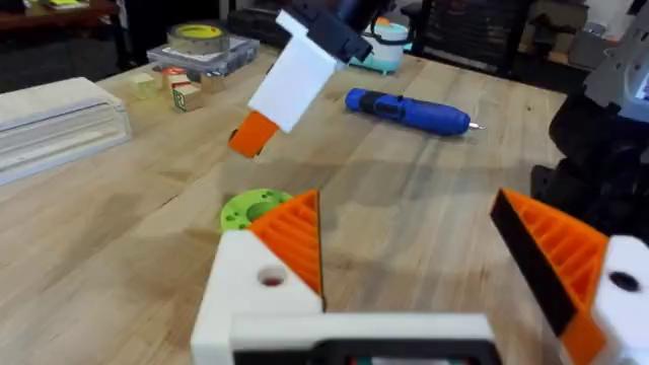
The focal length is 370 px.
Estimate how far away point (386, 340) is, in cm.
7.8
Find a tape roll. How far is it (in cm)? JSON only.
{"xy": [197, 39], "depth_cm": 66.7}
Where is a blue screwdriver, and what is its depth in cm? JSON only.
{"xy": [440, 120], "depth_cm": 58.0}
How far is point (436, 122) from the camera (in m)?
0.58
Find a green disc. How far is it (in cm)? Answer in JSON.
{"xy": [246, 207], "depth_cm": 38.7}
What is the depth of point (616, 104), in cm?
34.1
